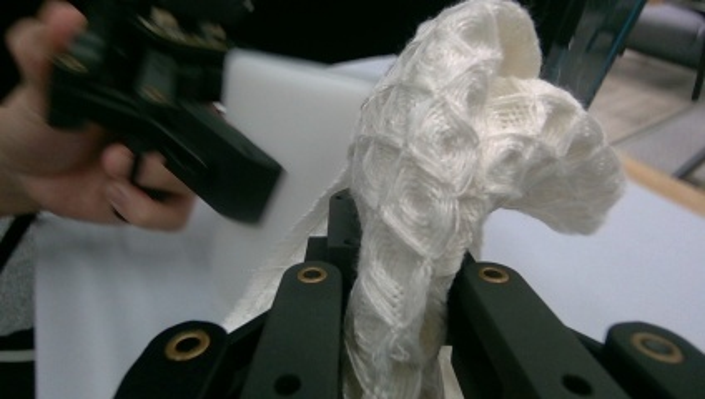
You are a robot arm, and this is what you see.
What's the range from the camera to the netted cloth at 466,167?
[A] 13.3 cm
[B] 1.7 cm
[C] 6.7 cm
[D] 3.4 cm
C

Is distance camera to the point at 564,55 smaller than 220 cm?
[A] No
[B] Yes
B

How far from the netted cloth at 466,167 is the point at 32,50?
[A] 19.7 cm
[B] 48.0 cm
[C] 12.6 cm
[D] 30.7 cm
A

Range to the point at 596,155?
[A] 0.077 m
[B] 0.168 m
A

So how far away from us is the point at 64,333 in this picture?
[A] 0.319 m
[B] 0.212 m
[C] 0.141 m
B

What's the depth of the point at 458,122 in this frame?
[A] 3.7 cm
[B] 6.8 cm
B

